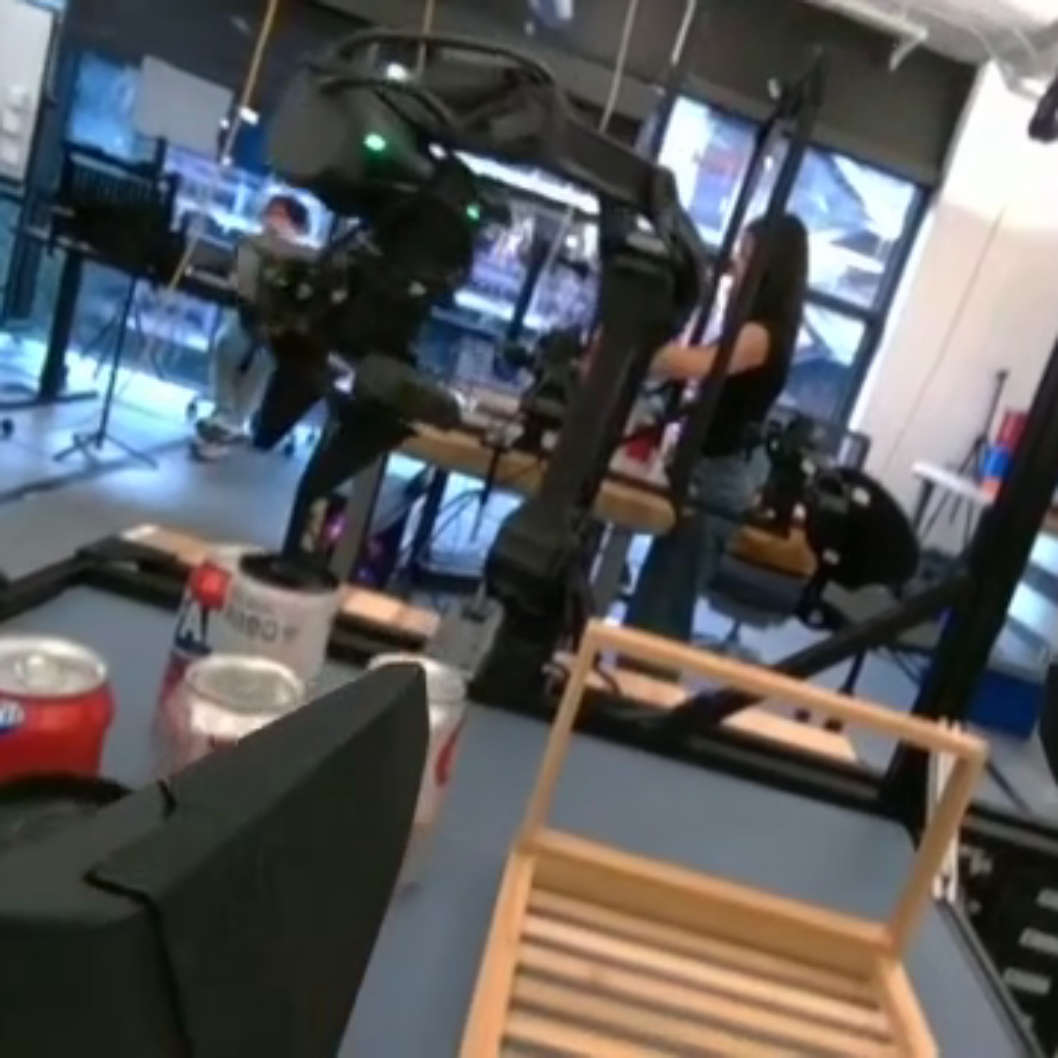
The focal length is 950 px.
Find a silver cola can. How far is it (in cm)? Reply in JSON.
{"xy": [236, 692], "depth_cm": 43.7}
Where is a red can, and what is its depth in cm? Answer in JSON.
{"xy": [27, 703], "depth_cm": 37.2}
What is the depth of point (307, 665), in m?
0.498
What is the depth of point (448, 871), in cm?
56.0
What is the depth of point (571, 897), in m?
0.558
